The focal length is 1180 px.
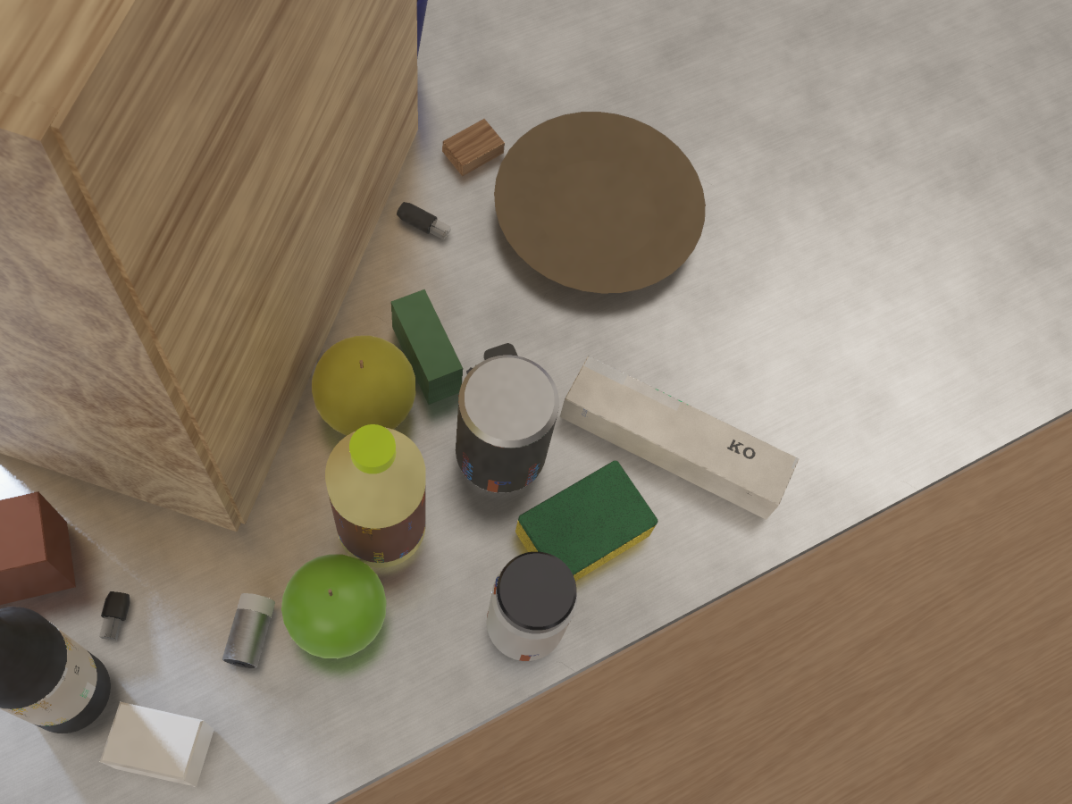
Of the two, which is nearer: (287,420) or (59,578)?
(59,578)

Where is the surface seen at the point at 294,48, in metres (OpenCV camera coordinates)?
(-0.140, -0.205, 0.685)

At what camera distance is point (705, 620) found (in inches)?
61.83

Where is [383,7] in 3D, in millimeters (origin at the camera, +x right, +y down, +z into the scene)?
(-108, -281, 841)

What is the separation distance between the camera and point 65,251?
53.6 cm

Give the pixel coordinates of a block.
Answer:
[473,146]

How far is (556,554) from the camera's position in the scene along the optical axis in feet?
2.937

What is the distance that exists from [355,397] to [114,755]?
0.301 m

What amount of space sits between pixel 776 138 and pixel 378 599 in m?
0.579

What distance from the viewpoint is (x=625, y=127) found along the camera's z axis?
1.078 m

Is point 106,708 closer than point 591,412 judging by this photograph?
Yes

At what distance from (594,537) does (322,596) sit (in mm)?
210

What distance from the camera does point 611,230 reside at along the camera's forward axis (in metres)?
1.051

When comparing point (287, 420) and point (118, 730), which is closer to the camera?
point (118, 730)

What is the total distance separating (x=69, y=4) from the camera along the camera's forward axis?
476 millimetres

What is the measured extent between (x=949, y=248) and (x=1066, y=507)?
76.6 cm

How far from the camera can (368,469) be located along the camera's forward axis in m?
0.769

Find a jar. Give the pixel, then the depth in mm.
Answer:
(531, 606), 809 mm

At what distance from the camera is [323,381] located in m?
0.906
